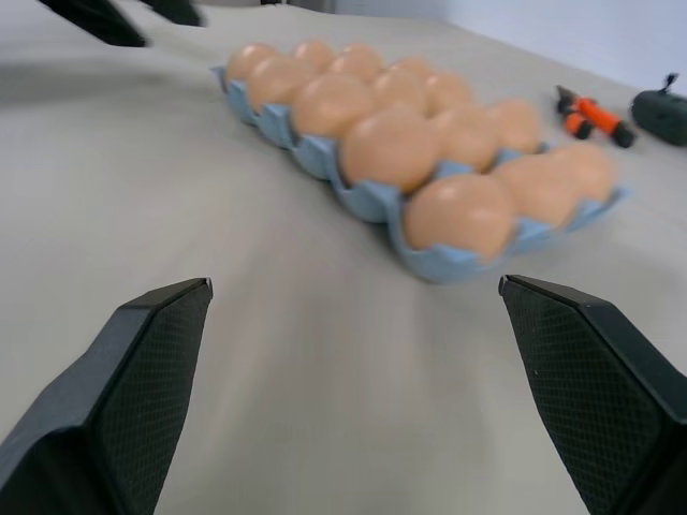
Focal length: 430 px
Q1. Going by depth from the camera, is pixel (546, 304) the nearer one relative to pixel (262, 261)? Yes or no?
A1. yes

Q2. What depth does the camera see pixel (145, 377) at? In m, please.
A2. 0.066

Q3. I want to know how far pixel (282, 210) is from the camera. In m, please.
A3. 0.222

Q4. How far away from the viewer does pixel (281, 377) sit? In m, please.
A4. 0.140

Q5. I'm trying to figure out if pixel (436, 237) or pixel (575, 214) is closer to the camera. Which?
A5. pixel (436, 237)

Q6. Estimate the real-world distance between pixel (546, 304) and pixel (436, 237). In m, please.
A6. 0.088

